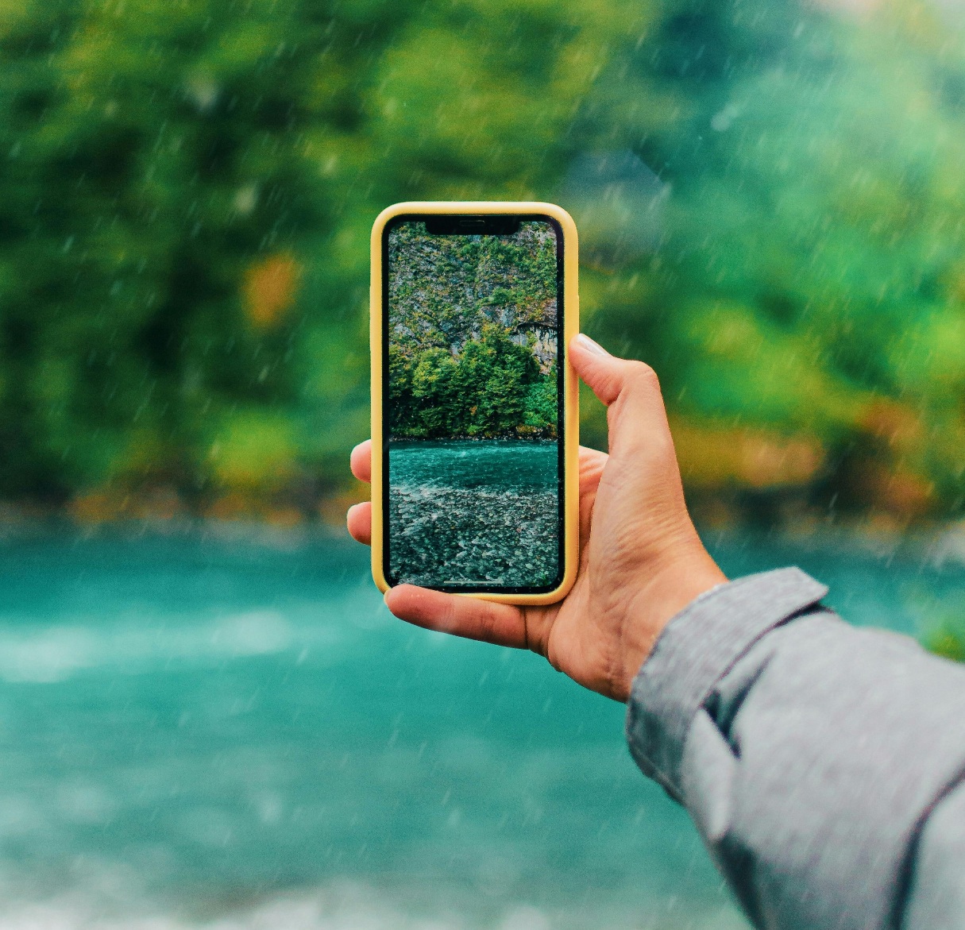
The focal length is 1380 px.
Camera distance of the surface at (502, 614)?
20.6 inches.
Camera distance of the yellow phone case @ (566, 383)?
20.4 inches.
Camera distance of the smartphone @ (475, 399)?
20.9 inches.
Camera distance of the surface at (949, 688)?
13.0 inches.
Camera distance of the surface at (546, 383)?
20.5 inches.
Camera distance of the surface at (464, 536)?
20.8 inches.
